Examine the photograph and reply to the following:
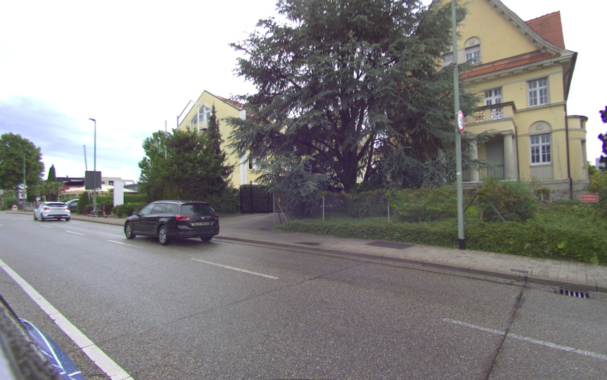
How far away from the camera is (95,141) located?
29.6 m

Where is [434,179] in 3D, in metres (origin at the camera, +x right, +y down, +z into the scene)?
(5.91, -0.41, 13.75)

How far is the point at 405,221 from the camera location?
1138 centimetres

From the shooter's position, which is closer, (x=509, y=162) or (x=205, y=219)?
(x=205, y=219)

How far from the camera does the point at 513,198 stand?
8508 mm

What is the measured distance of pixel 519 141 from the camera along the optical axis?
62.8ft

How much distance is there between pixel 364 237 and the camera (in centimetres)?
1077

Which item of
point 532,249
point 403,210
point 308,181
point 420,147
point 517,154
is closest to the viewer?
point 532,249

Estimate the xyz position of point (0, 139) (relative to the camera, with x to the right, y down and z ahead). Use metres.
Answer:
(-71.85, -11.59, 76.05)

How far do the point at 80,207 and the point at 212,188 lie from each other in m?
19.9

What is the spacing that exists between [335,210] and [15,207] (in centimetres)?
6477

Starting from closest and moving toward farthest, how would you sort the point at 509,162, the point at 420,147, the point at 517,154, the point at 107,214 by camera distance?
the point at 420,147, the point at 509,162, the point at 517,154, the point at 107,214

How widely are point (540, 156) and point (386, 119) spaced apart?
13203 mm

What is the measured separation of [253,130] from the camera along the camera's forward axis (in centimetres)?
1368

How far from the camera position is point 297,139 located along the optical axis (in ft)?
52.6

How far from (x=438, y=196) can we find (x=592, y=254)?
4.23 metres

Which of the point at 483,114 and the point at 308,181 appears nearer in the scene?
the point at 308,181

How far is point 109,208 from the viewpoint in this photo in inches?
1092

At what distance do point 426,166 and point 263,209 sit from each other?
14.6 metres

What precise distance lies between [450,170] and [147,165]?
42.6 m

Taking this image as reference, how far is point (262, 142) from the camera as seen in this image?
47.9 ft

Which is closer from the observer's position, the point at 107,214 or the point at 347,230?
the point at 347,230

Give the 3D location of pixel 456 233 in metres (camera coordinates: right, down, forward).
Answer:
(4.41, 1.20, 8.80)
